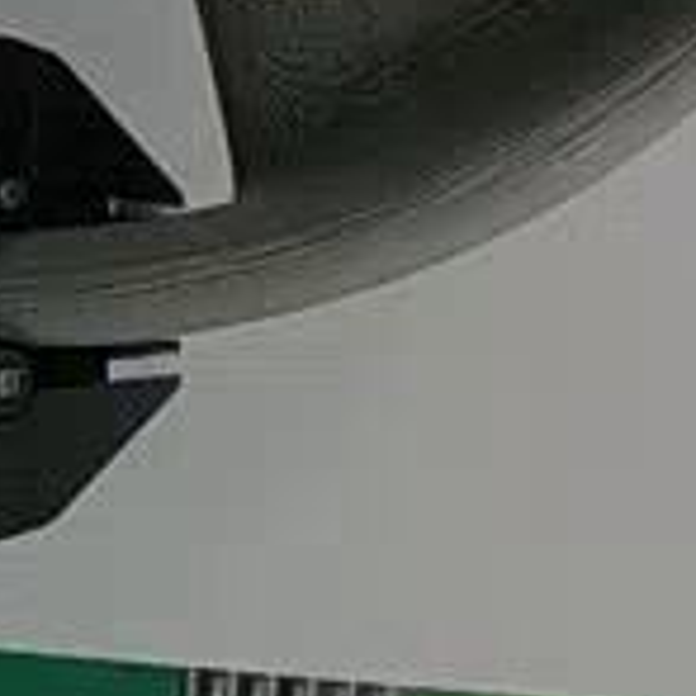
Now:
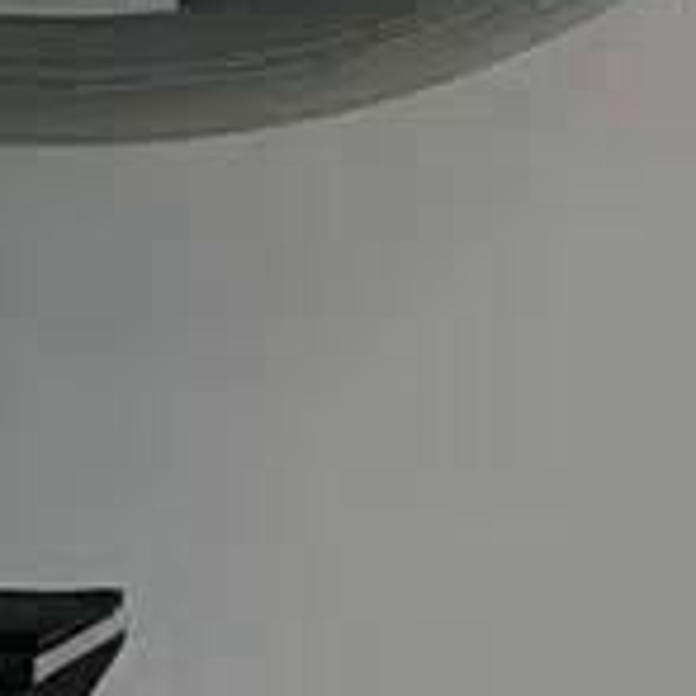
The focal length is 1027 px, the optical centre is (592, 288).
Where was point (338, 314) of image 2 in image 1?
[313, 382]
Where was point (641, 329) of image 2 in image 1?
[504, 407]
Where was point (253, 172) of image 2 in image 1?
hidden
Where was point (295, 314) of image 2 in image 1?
[286, 380]
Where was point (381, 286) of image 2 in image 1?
[341, 366]
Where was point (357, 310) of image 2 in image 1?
[325, 380]
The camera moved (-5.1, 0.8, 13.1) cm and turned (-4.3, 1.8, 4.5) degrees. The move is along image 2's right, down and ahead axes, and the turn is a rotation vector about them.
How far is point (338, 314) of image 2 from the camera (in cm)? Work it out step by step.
In image 1: (313, 382)
Lens distortion: small
Without the rotation = (313, 382) rotated by (4.3, -1.8, -4.5) degrees = (285, 328)
Disparity in x = 285 - 338 = -53 px
Pixels from centre = 285 - 592 = -307 px
Depth = (focal length · move right - pixels from centre · move ahead) / disparity = (1027 · (-5.1) - (-307) · 13.1) / (-53) = (-5237.7 - (-4021.7)) / (-53) = -1216 / (-53) = 22.9 cm
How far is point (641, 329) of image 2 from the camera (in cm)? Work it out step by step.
In image 1: (504, 407)
Lens distortion: small
Without the rotation = (504, 407) rotated by (4.3, -1.8, -4.5) degrees = (479, 338)
Disparity in x = 479 - 641 = -162 px
Pixels from centre = 479 - 592 = -113 px
Depth = (focal length · move right - pixels from centre · move ahead) / disparity = (1027 · (-5.1) - (-113) · 13.1) / (-162) = (-5237.7 - (-1480.3)) / (-162) = -3757.4 / (-162) = 23.2 cm
